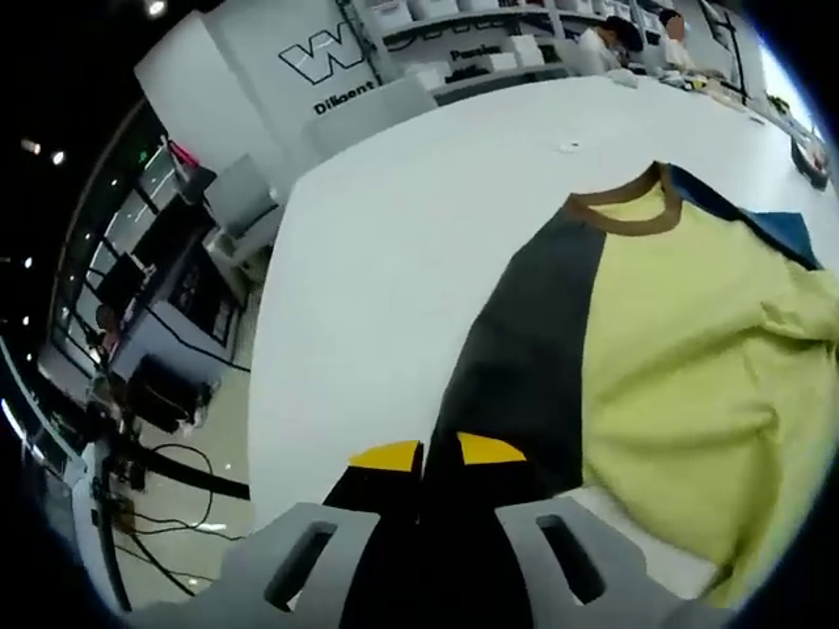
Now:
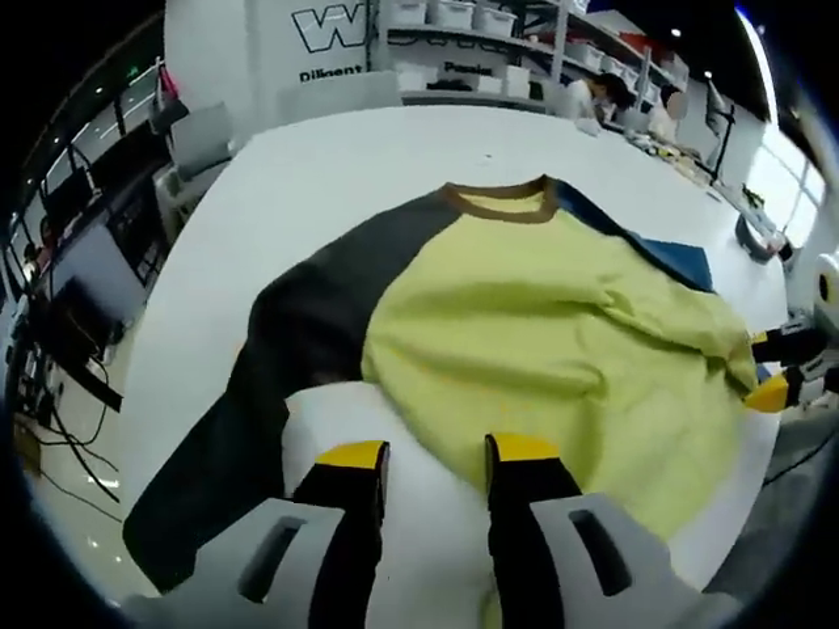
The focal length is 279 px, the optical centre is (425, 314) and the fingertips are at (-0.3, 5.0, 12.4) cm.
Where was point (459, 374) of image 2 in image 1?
[671, 452]
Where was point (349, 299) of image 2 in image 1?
[545, 388]
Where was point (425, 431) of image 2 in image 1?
[655, 524]
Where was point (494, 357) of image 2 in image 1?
[694, 420]
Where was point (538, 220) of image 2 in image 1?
[672, 223]
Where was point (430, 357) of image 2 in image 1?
[646, 440]
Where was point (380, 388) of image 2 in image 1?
[605, 487]
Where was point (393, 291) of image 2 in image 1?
[587, 366]
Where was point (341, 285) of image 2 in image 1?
[526, 366]
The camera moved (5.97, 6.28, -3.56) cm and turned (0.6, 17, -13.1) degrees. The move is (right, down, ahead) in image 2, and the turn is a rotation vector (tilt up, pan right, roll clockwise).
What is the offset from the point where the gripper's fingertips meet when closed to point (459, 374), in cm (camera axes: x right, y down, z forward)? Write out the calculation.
In image 1: (671, 452)
Lens distortion: too large to triangulate
Estimated depth ~ 15.5 cm
Right of the camera = (x - centre x) * depth / focal length = (459 - 425) * 15.5 / 279 = 1.9 cm
Down from the camera = (y - centre y) * depth / focal length = (374 - 314) * 15.5 / 279 = 3.3 cm
From the fingertips = (right, down, depth) - fingertips = (1.9, 3.3, 15.5) - (-0.3, 5.0, 12.4) = (2.2, -1.7, 3.1) cm
Between the fingers? no
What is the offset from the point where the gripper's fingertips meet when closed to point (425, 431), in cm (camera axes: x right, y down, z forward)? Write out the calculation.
In image 1: (655, 524)
Lens distortion: too large to triangulate
Estimated depth ~ 13.4 cm
Right of the camera ~ 0.0 cm
Down from the camera ~ 6.0 cm
From the fingertips = (right, down, depth) - fingertips = (0.0, 6.0, 13.4) - (-0.3, 5.0, 12.4) = (0.3, 1.0, 1.0) cm
Between the fingers? maybe
